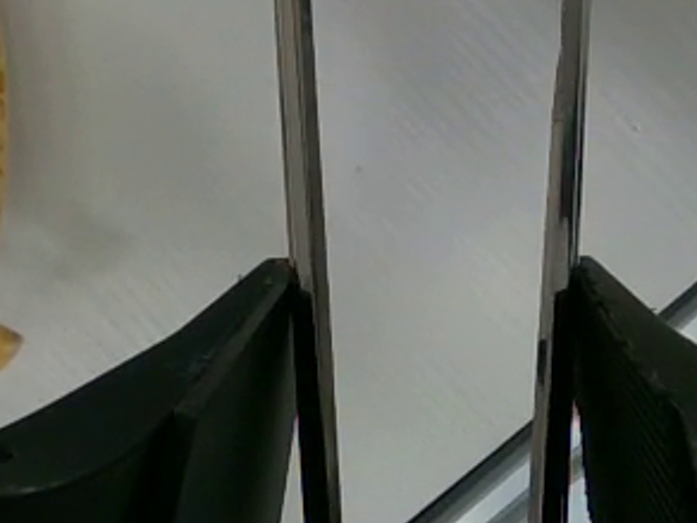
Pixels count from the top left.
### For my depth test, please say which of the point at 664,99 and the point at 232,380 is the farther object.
the point at 664,99

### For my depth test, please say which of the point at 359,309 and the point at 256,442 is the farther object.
the point at 359,309

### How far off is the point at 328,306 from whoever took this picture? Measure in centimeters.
34.7 cm

